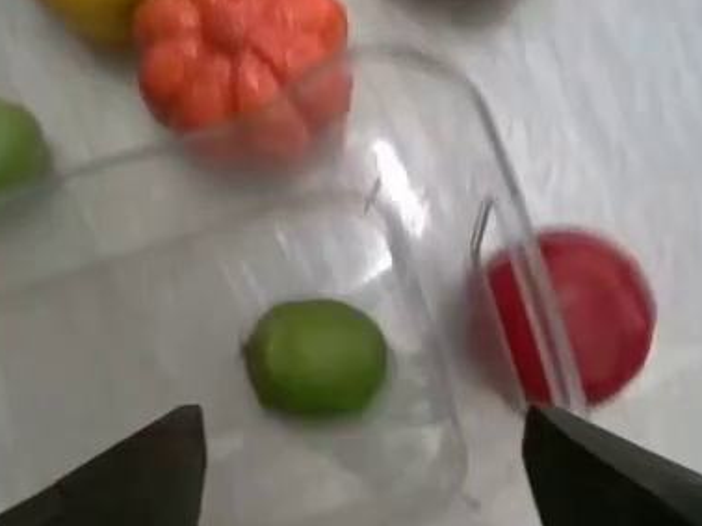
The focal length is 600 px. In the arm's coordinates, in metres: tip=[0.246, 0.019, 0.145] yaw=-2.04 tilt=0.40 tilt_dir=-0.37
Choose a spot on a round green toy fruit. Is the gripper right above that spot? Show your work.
Round green toy fruit: pixel (316, 348)
Where the gripper would land: (351, 394)
Gap right in the image ≈ -0.013 m
Gap up in the image ≈ 0.016 m
Image right, in the arm's axes = (cos(yaw), sin(yaw)) = (cos(-2.04), sin(-2.04)) = (-0.452, -0.892)
Image up, in the arm's axes = (-sin(yaw), cos(yaw)) = (0.892, -0.452)
Move = gap right * image right + gap up * image up = -0.013 * (-0.452, -0.892) + 0.016 * (0.892, -0.452) = (0.020, 0.004) m
New position = tip + move = (0.246, 0.019) + (0.020, 0.004) = (0.266, 0.023) m
Length of the move = sqrt(0.020^2 + 0.004^2) = 0.02040 m
Lined up (within 0.02 m)? 0.02040 >= 0.02, so no
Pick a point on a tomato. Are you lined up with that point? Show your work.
Tomato: pixel (597, 279)
Where the gripper would land: (351, 394)
Gap right in the image ≈ 0.082 m
Gap up in the image ≈ 0.039 m
Image right, in the arm's axes = (cos(yaw), sin(yaw)) = (cos(-2.04), sin(-2.04)) = (-0.452, -0.892)
Image up, in the arm's axes = (-sin(yaw), cos(yaw)) = (0.892, -0.452)
Move = gap right * image right + gap up * image up = 0.082 * (-0.452, -0.892) + 0.039 * (0.892, -0.452) = (-0.002, -0.091) m
New position = tip + move = (0.246, 0.019) + (-0.002, -0.091) = (0.244, -0.072) m
Length of the move = sqrt((-0.002)^2 + (-0.091)^2) = 0.091 m
Lined up (within 0.02 m)? 0.091 >= 0.02, so no
